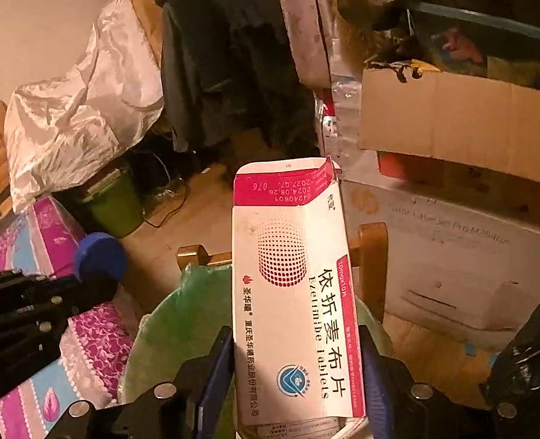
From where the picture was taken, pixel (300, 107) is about 1246 millimetres away.
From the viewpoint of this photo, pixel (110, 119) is 1208 millimetres away.
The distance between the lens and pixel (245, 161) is 1467 millimetres.
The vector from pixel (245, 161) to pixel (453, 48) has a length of 1205 millimetres.
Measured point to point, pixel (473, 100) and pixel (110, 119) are 1377 millimetres apart.
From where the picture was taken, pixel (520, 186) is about 385 millimetres away.
